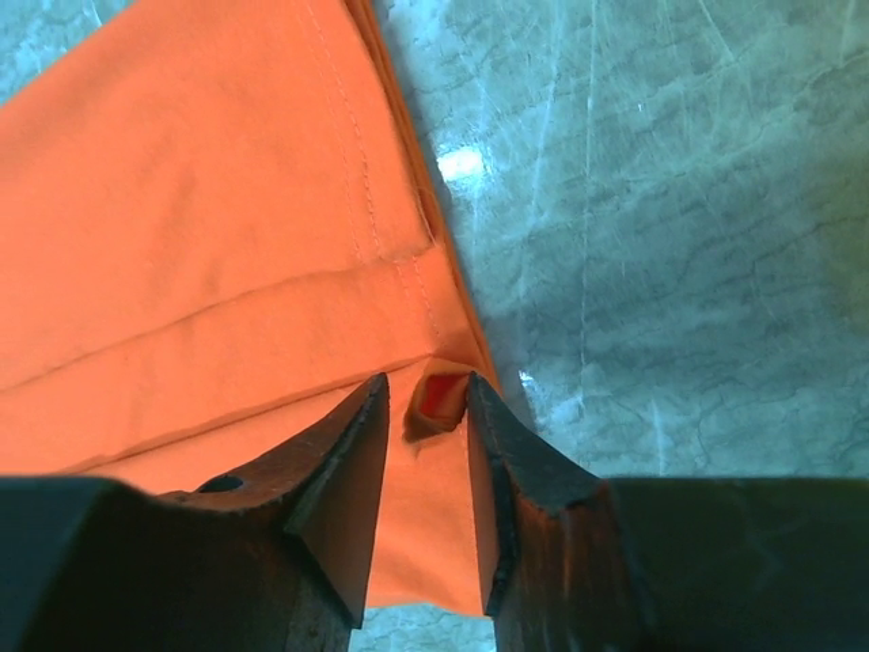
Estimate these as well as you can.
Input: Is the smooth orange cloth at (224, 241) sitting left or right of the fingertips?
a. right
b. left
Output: b
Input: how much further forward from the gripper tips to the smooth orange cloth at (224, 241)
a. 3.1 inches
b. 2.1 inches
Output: b
